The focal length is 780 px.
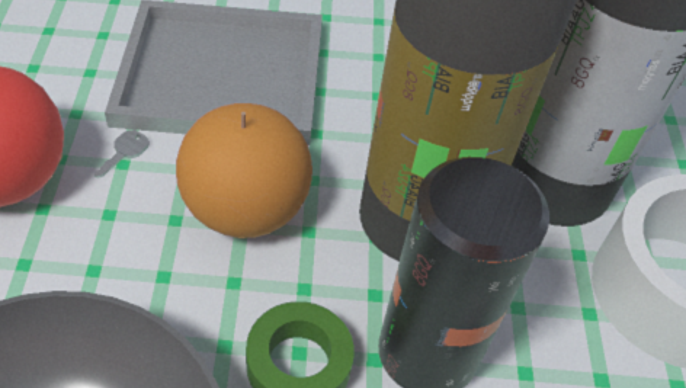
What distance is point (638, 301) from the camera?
1.368ft

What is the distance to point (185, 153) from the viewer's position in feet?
1.372

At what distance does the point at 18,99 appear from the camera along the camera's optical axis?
41.4cm

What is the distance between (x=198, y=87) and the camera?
52.7 cm

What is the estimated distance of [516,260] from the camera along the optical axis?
307 millimetres

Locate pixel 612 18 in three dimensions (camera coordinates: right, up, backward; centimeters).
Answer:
(12.3, 8.1, -37.0)

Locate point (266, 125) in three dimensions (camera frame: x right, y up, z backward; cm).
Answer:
(-4.1, 3.7, -41.8)

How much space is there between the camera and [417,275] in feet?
1.091

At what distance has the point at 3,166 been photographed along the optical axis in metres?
0.408

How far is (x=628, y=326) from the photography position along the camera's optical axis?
432 mm

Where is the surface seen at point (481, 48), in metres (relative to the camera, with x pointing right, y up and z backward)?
(0.057, 0.060, -0.328)

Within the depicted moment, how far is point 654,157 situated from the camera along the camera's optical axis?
1.728 feet
